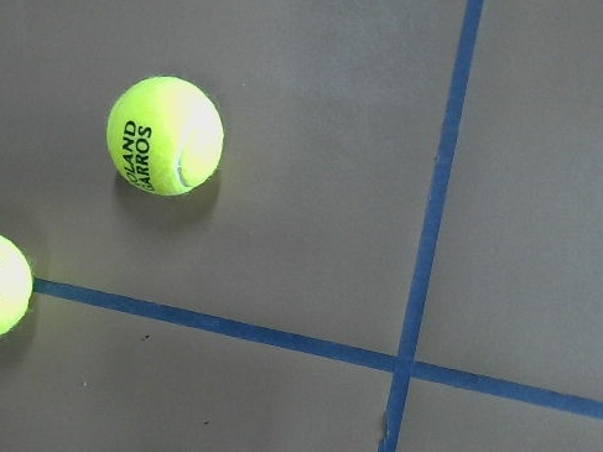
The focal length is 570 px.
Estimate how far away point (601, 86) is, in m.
0.356
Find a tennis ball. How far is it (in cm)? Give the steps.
Position in the image: (164, 124)
Opposite edges: (123, 94), (206, 177)
Size in the image = √((206 − 123)² + (177 − 94)²) = 117 px
Physical size ≈ 6.5 cm
Distance from the camera = focal length × physical size ÷ size in the image = 570 × 6.5 ÷ 117 = 31.7 cm
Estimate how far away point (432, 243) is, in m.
0.353
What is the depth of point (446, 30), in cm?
36.8
